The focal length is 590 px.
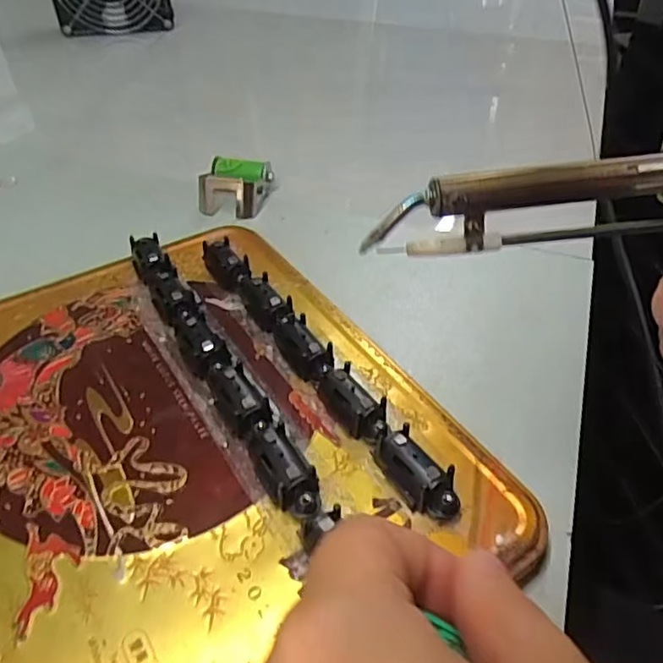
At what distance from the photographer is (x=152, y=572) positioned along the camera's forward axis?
0.19 metres

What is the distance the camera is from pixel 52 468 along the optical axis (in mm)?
216

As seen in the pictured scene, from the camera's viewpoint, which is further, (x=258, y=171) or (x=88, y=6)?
(x=88, y=6)

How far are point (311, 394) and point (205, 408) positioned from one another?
4.3cm

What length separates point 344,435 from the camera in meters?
0.23

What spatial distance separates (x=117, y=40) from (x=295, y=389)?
1.938 feet

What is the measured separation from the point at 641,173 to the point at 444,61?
580 millimetres

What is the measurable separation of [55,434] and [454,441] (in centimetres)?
15.4

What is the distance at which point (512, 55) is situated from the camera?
66.8cm

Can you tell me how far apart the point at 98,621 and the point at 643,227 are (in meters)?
0.22

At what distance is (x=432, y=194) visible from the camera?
189mm

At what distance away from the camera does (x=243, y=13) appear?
2.275 ft

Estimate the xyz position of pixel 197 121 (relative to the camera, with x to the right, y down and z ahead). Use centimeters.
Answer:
(-17.7, -27.8, 77.7)

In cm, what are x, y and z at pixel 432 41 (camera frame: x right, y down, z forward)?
(11.6, -33.4, 67.7)

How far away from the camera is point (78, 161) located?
43.0 cm

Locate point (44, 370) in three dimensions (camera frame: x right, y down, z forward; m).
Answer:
(-0.123, 0.017, 0.252)

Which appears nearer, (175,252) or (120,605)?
(120,605)

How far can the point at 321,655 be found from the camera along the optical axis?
88 mm

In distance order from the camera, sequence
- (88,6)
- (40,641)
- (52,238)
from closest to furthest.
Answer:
1. (40,641)
2. (52,238)
3. (88,6)

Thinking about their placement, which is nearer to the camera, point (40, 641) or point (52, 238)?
point (40, 641)

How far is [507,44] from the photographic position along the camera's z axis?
656mm

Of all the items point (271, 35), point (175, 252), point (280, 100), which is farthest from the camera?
point (280, 100)

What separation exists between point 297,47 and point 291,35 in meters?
0.02
